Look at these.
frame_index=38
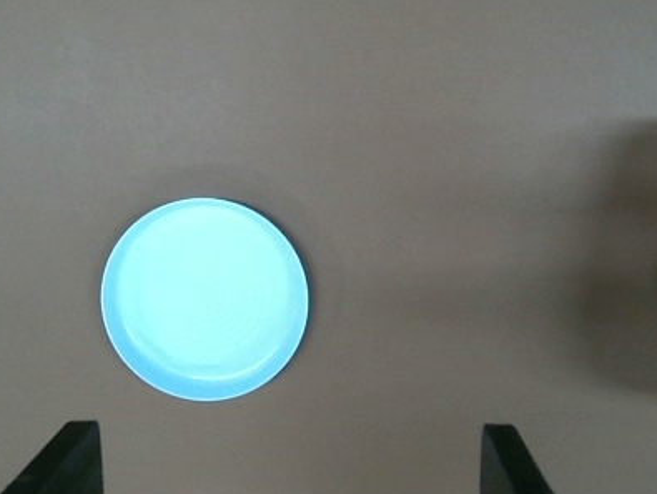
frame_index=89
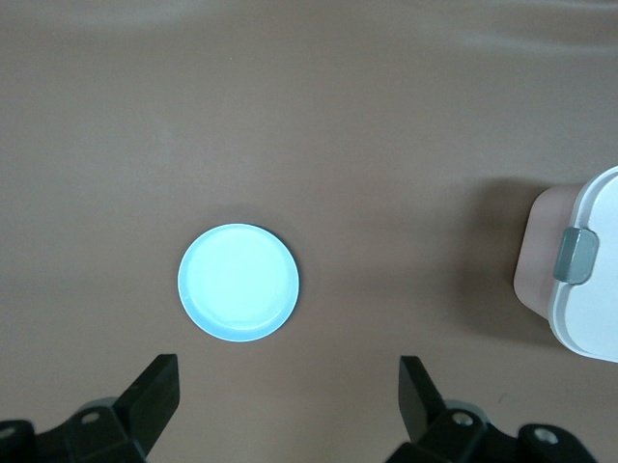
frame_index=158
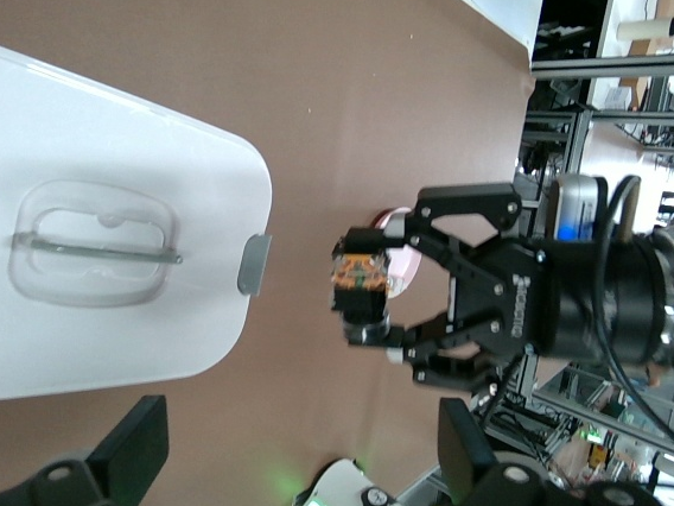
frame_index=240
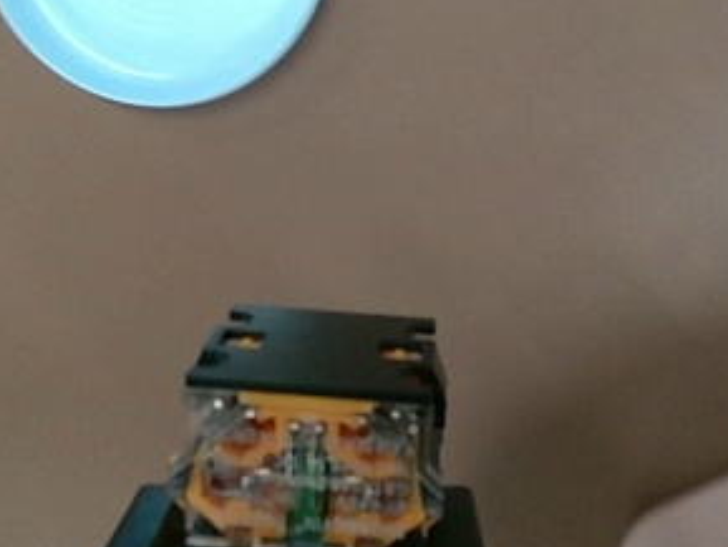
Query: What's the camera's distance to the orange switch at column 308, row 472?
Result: 0.133 metres.
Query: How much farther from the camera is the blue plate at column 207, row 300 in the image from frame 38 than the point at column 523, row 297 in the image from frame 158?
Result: 0.341 metres.
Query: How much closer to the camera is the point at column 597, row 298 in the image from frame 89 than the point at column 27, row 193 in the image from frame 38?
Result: 0.144 metres.
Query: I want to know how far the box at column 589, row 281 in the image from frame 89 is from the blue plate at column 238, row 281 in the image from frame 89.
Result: 0.469 metres.
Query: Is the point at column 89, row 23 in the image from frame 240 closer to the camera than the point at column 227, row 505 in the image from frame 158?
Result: Yes.
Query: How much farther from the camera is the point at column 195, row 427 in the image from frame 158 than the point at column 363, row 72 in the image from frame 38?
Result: 0.085 metres.
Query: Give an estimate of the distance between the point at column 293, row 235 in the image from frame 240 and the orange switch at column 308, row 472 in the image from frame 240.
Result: 0.425 metres.
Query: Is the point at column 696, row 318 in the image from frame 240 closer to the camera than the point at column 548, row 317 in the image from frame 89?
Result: No.
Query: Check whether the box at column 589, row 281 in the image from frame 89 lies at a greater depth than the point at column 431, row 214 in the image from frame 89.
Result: No.
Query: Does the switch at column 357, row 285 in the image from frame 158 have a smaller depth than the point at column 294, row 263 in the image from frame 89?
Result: Yes.
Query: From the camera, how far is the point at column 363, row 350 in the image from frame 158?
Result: 0.934 metres.
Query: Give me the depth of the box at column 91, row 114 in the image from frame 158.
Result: 0.329 metres.
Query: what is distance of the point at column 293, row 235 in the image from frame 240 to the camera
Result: 0.554 metres.
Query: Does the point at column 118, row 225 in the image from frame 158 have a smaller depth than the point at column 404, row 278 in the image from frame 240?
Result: Yes.
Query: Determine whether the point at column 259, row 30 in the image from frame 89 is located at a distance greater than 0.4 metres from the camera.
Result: Yes.
